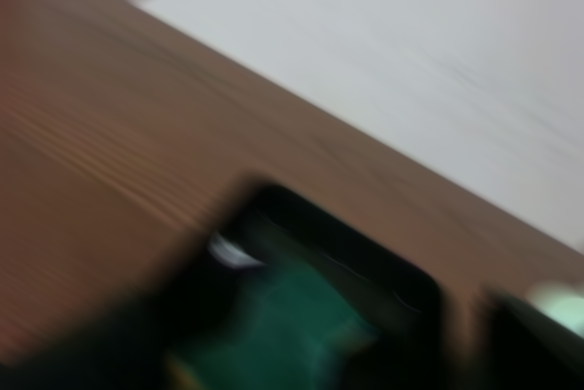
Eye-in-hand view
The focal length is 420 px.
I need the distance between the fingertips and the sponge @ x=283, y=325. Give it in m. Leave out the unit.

0.171

